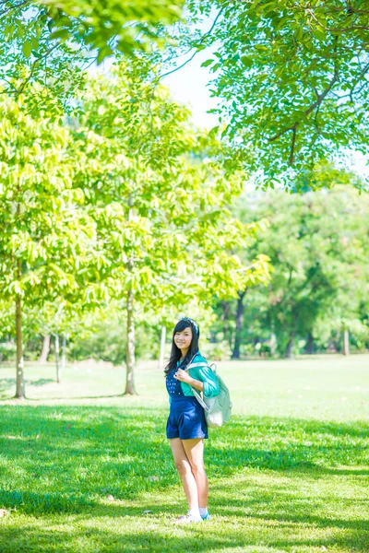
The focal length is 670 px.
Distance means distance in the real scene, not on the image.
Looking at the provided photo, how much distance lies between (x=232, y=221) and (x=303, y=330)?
1175 inches

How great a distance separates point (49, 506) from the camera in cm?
562

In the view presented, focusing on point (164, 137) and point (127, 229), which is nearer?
point (164, 137)

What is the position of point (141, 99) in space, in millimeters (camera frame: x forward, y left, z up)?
(9016, 580, 2399)

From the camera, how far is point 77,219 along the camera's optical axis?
14656 millimetres

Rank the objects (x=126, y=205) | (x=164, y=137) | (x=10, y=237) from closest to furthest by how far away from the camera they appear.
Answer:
1. (x=164, y=137)
2. (x=10, y=237)
3. (x=126, y=205)

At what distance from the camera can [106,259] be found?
1455 centimetres

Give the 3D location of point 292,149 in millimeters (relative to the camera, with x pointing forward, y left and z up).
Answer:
(8484, -1378, 1613)

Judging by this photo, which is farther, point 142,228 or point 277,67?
point 142,228

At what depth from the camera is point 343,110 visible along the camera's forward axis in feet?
31.3

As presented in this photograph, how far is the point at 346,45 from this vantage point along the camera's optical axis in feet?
27.6

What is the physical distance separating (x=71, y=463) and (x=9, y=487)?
1.31 meters

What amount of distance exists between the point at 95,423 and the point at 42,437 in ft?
5.41

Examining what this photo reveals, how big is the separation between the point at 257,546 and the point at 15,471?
132 inches

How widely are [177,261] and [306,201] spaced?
98.1 feet

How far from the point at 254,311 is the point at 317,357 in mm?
5792

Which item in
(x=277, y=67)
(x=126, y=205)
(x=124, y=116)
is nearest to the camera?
(x=277, y=67)

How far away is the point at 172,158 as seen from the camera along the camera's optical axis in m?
10.4

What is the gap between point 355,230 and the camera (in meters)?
43.9

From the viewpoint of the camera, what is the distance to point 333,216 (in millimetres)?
44406

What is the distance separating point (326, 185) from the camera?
1118 cm

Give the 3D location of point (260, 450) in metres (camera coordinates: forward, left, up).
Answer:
(8.59, -0.98, -2.24)

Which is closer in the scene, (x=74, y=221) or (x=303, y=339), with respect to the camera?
(x=74, y=221)
